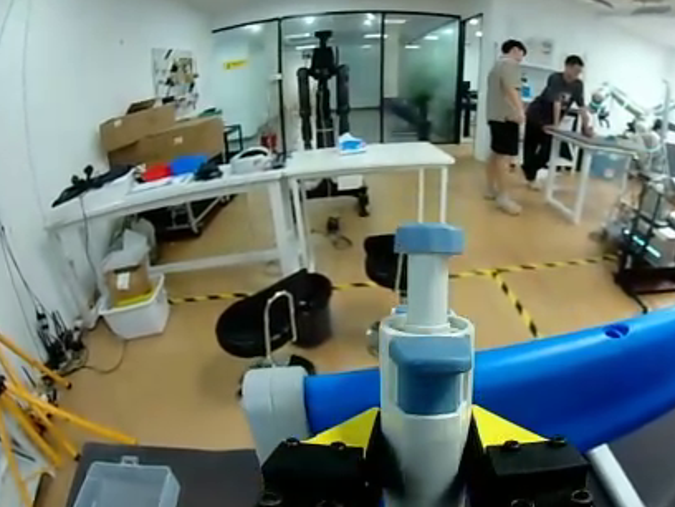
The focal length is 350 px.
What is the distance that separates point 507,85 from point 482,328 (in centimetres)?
225.4

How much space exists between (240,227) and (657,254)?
330.7cm

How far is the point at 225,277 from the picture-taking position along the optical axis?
2.276 meters

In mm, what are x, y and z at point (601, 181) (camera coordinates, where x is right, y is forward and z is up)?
(3398, 3617, 1047)

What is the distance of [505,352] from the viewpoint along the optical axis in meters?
0.121

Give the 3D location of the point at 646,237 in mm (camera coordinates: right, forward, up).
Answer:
(1705, 1413, 127)

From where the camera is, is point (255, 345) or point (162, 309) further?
point (162, 309)

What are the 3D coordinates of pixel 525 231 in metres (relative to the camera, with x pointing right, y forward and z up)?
(1.445, 2.453, 0.193)

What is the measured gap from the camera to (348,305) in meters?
1.894

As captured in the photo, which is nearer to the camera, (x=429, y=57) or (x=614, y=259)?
(x=614, y=259)

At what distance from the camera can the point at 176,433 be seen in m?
1.239

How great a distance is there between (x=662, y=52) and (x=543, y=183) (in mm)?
3659

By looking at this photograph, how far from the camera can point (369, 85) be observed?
5.124 metres

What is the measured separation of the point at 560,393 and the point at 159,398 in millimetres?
1715

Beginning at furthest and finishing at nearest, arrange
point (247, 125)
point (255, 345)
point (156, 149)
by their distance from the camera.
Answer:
1. point (247, 125)
2. point (156, 149)
3. point (255, 345)

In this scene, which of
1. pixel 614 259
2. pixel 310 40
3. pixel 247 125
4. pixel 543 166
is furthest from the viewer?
pixel 247 125

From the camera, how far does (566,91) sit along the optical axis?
2607 mm

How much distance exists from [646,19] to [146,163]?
231.98 inches

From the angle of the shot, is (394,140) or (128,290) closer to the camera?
(128,290)

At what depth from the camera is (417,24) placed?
458.1 cm

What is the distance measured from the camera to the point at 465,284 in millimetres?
1943

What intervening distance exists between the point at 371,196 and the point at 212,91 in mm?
3493

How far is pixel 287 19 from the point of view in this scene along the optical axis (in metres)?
4.564
